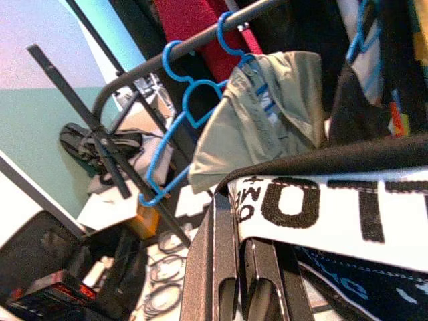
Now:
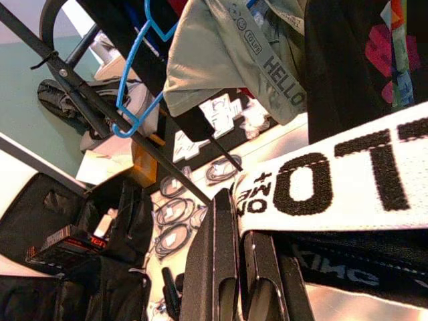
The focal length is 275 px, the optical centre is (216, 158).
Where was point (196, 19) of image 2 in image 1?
[225, 118]
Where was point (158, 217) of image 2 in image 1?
[152, 272]
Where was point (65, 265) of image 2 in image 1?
[46, 313]
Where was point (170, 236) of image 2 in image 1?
[161, 295]
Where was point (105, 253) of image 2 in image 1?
[91, 306]
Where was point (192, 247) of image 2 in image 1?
on the gripper
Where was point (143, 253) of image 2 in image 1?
[129, 311]
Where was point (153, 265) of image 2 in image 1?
out of view
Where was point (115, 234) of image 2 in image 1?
[106, 286]
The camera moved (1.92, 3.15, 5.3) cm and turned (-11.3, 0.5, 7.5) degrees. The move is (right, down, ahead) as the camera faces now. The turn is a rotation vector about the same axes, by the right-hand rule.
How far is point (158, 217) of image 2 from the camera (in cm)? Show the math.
Match in image 1: (152, 272)
Lens distortion: small
Without the rotation = (152, 272) rotated by (11.3, -0.5, -7.5) degrees = (165, 220)
Shift in x = 165 - 158 = 7 px, too small to triangulate
Depth by eye ≈ 138.5 cm
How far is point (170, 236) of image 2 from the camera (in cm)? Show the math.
Match in image 1: (161, 295)
Lens distortion: small
Without the rotation = (161, 295) rotated by (11.3, -0.5, -7.5) degrees = (176, 238)
Shift in x = 176 - 170 = 6 px, too small to triangulate
Depth by eye ≈ 126.4 cm
